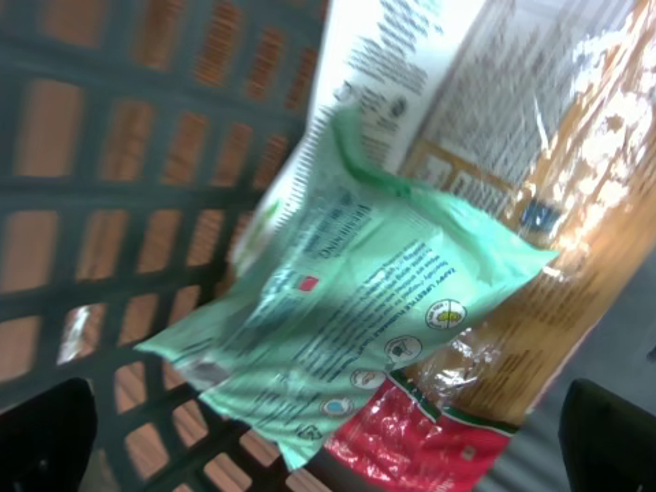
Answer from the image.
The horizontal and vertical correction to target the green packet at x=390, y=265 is 2 centimetres to the right and 1 centimetre up.
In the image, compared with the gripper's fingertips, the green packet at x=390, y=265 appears higher.
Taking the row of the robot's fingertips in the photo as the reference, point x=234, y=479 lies below it.
